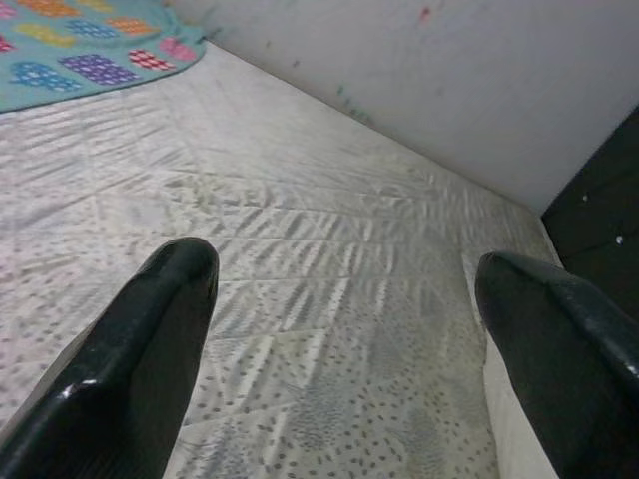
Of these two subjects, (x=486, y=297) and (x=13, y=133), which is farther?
(x=13, y=133)

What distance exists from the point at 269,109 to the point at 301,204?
45.8 centimetres

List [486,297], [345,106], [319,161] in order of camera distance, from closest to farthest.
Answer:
[486,297] → [319,161] → [345,106]

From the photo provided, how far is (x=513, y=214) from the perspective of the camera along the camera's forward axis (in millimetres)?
1305

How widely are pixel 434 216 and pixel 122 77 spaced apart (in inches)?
32.72

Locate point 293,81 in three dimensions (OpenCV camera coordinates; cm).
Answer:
(-11.6, -55.4, 143.8)

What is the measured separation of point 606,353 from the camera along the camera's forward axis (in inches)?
2.44

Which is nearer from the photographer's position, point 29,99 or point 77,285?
point 77,285

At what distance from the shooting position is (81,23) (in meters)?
1.060

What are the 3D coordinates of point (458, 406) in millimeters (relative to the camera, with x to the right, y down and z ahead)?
(196, 249, 599)

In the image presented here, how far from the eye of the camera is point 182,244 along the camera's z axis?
92 mm

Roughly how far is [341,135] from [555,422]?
3.999ft

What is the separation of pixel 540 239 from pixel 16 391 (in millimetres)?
1285

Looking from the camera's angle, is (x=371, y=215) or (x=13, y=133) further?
(x=371, y=215)

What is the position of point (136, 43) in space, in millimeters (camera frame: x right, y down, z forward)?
(-520, -534, 1111)

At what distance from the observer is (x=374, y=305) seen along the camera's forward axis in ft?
2.257

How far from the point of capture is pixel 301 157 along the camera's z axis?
3.303 feet

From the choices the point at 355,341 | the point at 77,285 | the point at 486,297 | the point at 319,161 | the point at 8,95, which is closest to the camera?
the point at 486,297

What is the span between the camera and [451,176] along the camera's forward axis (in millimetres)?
1355

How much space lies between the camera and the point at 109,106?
827 millimetres

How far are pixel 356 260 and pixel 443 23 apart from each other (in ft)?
2.945

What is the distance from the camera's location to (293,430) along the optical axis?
45.8cm

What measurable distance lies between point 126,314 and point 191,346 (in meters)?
0.020
